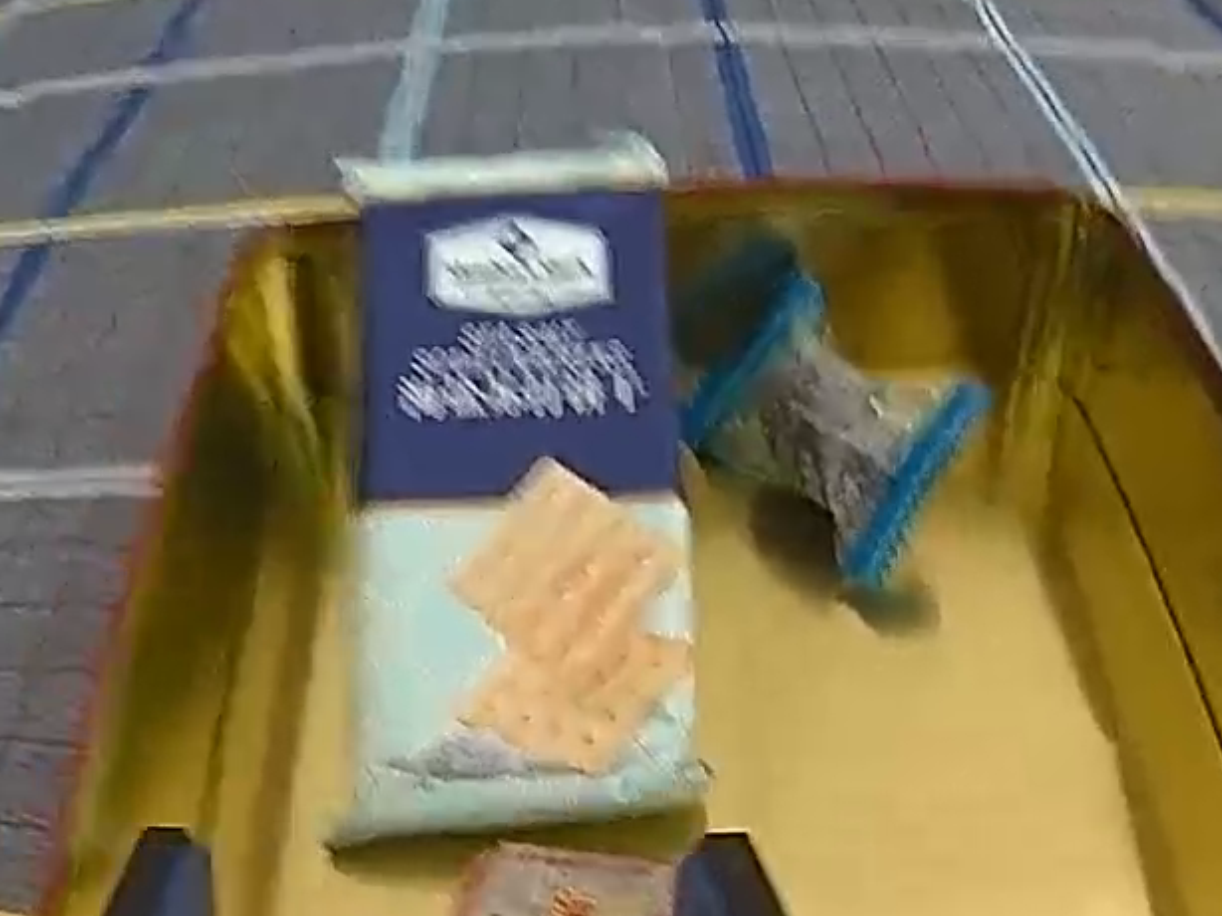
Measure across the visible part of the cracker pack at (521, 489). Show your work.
True span ~ 5.1 cm
Edge pixels: (360, 498), (678, 481)
Span in pixels = sqrt((678 - 360)**2 + (498 - 481)**2) = 318 px
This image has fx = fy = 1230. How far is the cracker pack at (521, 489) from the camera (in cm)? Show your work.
Depth = focal length * true span / span in pixels = 1230 * 5.1 / 318 = 19.7 cm
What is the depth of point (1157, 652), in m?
0.197
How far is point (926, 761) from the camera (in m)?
0.197
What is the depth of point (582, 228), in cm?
20.8
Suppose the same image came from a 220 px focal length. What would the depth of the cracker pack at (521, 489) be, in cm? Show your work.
Depth = focal length * true span / span in pixels = 220 * 5.1 / 318 = 3.5 cm
